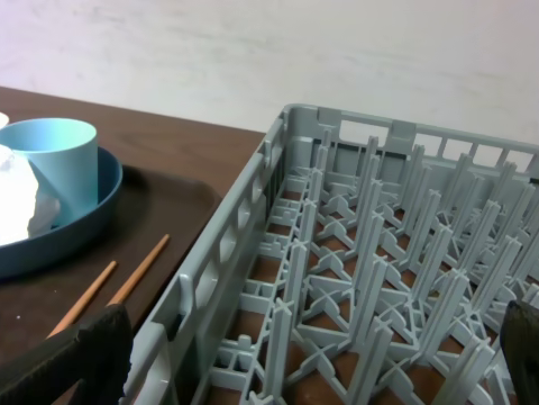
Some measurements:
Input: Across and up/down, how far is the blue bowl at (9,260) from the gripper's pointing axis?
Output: left 0.224 m, down 0.077 m
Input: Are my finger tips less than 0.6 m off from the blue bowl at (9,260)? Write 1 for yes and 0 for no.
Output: 1
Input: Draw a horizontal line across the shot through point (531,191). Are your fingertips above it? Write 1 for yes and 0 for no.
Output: 0
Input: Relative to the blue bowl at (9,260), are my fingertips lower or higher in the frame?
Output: lower
